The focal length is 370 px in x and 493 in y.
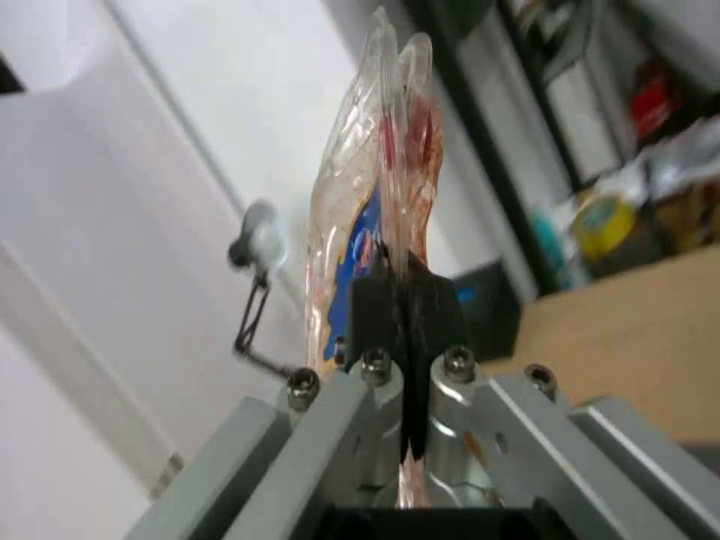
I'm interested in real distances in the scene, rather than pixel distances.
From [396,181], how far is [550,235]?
2.666 ft

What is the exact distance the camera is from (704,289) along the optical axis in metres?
0.49

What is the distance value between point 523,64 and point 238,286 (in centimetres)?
101.2

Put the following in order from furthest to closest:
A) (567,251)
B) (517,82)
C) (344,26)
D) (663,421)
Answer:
(517,82)
(567,251)
(344,26)
(663,421)

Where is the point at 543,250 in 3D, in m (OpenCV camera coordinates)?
(0.395, -0.028, 0.785)

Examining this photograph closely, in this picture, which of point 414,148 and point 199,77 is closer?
point 414,148

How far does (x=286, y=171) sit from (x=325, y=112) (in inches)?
7.55

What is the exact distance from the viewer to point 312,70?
73.2cm

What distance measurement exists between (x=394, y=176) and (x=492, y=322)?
56.5cm

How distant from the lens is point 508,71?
1033 millimetres

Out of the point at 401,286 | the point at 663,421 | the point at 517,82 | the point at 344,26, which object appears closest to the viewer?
the point at 401,286

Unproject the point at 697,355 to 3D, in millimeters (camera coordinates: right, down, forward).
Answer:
(415, 81, 446)

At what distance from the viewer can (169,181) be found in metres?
1.07

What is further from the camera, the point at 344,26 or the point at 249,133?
the point at 249,133

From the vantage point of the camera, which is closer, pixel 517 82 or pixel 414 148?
pixel 414 148

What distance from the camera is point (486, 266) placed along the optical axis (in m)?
0.72

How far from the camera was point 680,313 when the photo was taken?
49.3 cm

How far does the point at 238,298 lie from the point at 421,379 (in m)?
1.15

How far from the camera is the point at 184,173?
1.04 metres

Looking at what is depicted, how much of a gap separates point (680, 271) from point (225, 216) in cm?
102.2

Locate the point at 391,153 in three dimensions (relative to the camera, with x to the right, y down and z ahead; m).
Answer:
(0.012, -0.033, 0.141)

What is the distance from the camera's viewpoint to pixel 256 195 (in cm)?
100.2

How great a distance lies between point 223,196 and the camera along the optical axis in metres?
1.04
